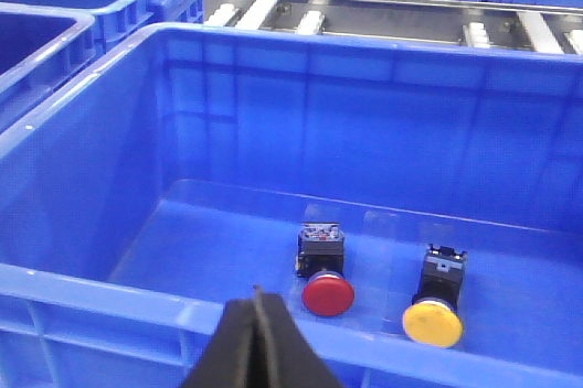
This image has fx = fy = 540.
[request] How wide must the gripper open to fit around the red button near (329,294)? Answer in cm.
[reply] 4cm
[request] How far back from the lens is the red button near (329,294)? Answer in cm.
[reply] 38cm
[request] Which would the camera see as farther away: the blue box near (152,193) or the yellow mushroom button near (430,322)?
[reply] The blue box
